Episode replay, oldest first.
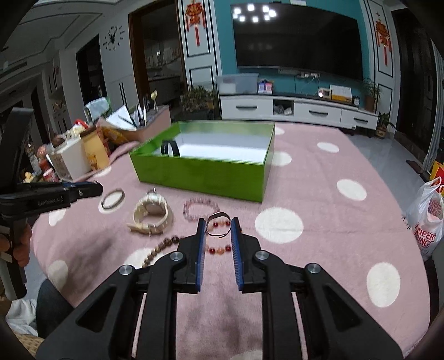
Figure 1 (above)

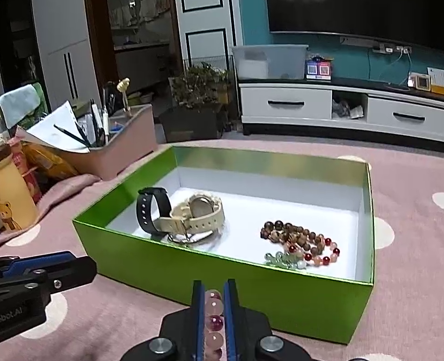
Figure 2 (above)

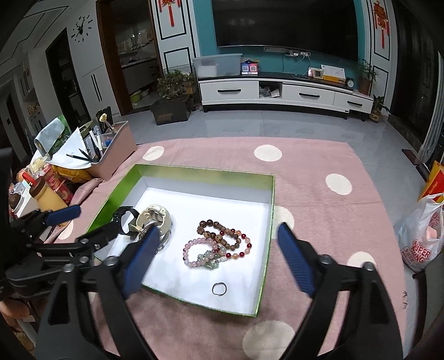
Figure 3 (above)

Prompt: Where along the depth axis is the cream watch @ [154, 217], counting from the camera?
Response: 29.4 centimetres.

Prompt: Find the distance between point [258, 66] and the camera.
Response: 159.2 centimetres.

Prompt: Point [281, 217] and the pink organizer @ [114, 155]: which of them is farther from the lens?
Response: The pink organizer @ [114, 155].

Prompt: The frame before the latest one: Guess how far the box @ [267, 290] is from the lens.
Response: 19.4 centimetres.

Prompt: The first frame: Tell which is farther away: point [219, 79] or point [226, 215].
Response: Point [219, 79].

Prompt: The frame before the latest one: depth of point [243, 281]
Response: 19.8 centimetres.

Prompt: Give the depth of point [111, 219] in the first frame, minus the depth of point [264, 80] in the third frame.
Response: -116.2 centimetres.

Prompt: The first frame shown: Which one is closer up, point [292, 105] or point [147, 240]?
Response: Point [147, 240].

